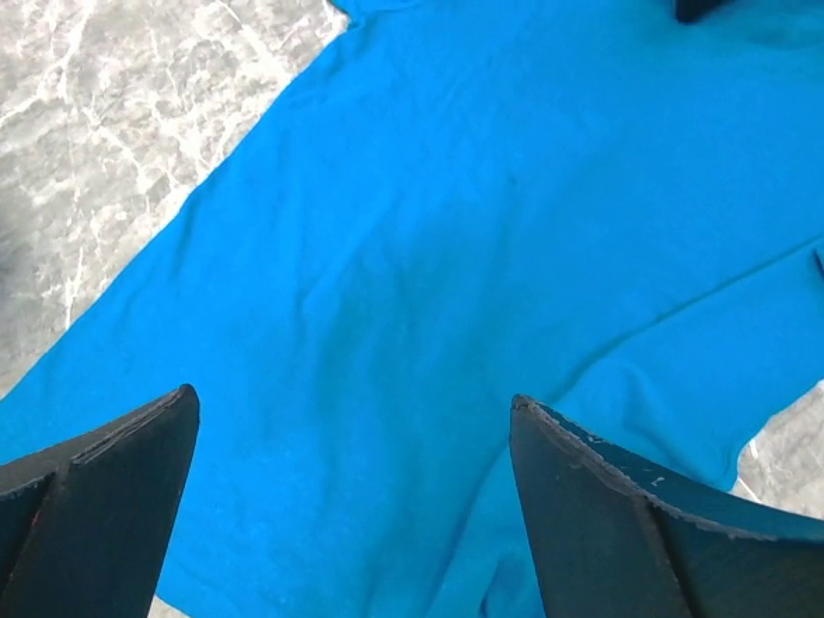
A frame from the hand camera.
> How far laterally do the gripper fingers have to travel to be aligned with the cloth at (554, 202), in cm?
Right 12.2 centimetres.
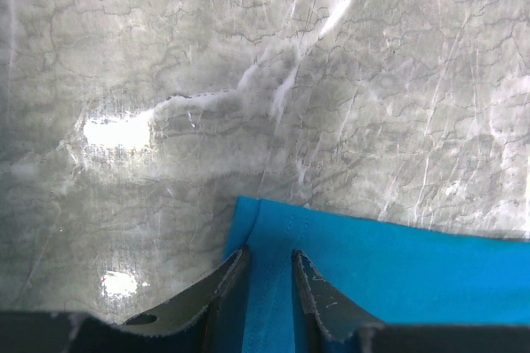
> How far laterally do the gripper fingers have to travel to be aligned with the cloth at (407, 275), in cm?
Right 6.9 centimetres.
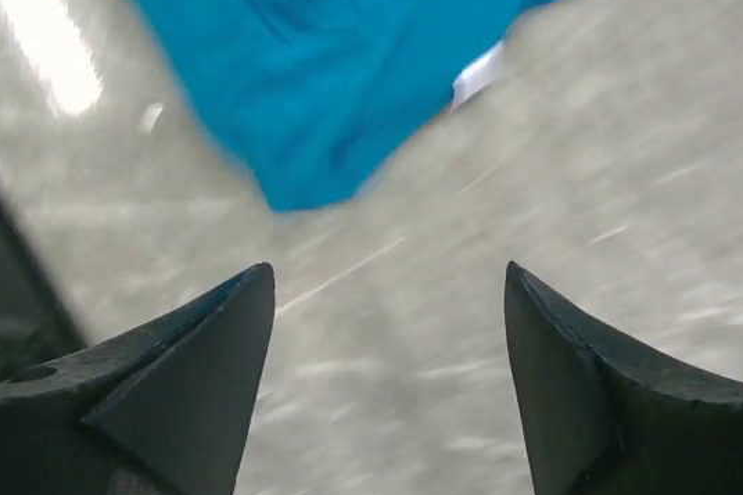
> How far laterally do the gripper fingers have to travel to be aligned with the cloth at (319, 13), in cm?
Left 3.8 centimetres.
